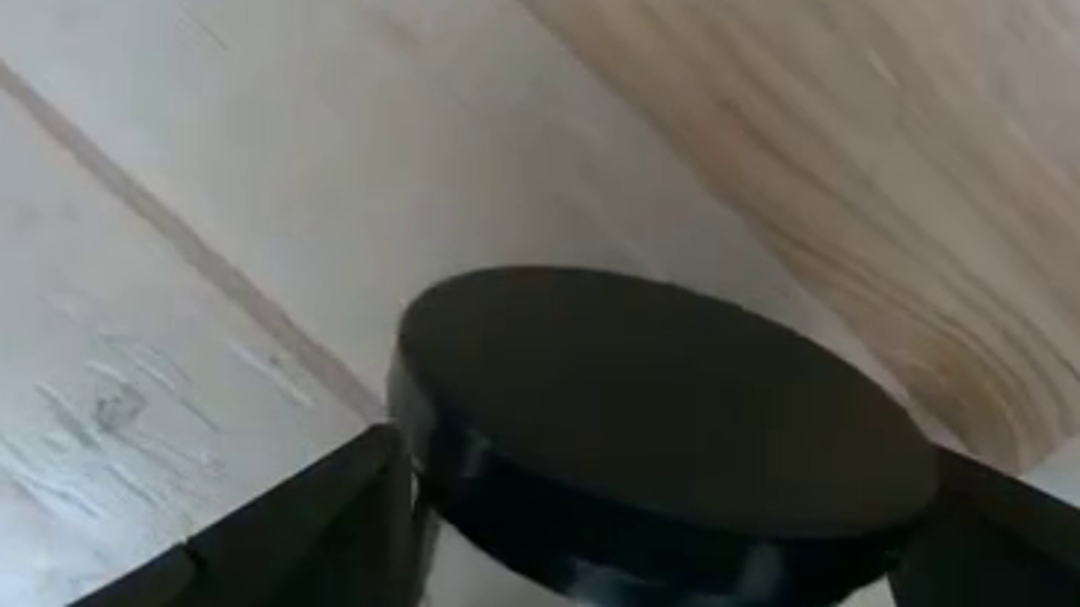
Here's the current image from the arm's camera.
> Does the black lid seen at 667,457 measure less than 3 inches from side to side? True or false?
True
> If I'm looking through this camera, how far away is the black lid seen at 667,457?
The camera is 7.9 centimetres from the black lid seen at 667,457.
